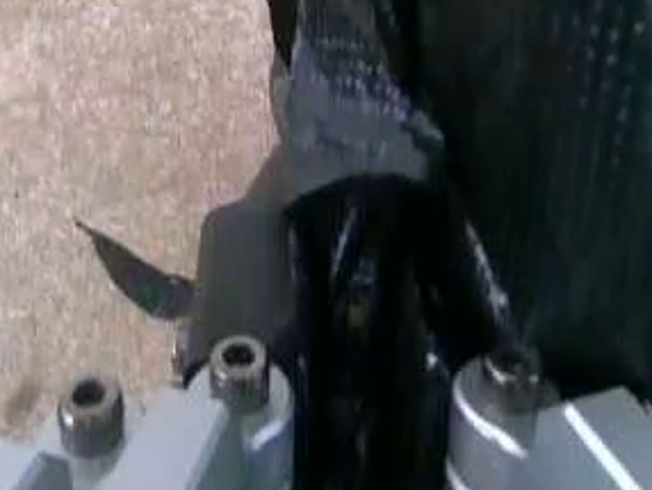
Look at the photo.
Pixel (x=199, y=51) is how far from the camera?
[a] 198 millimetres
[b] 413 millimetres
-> b
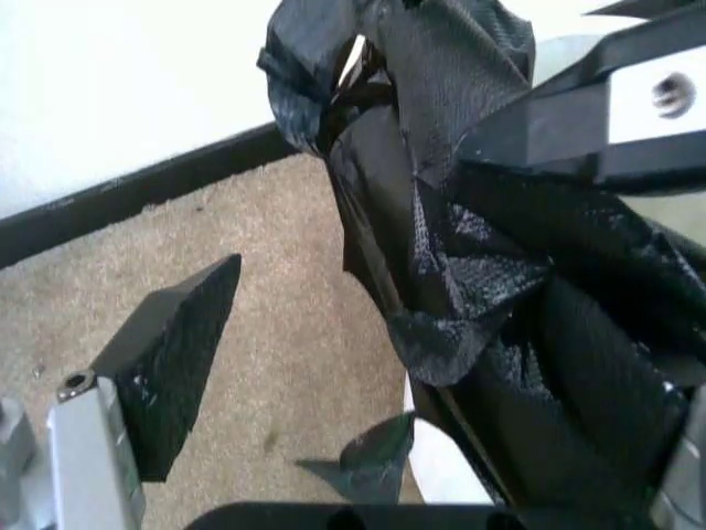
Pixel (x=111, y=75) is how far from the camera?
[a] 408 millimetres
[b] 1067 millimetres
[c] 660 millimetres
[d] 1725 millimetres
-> a
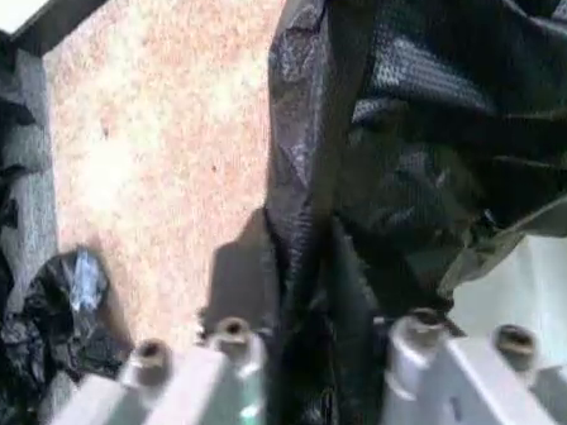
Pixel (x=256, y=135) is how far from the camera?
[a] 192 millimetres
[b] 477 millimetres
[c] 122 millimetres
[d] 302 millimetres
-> b
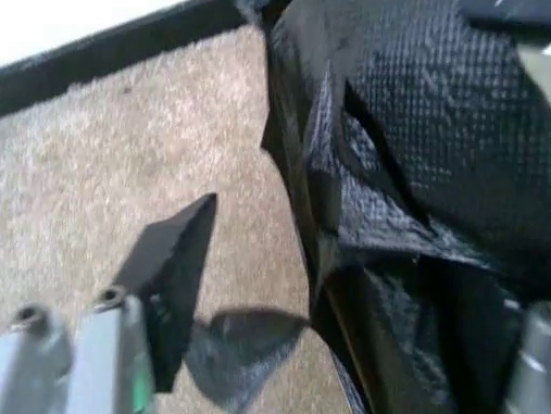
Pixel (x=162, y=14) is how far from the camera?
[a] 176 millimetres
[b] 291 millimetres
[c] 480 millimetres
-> c
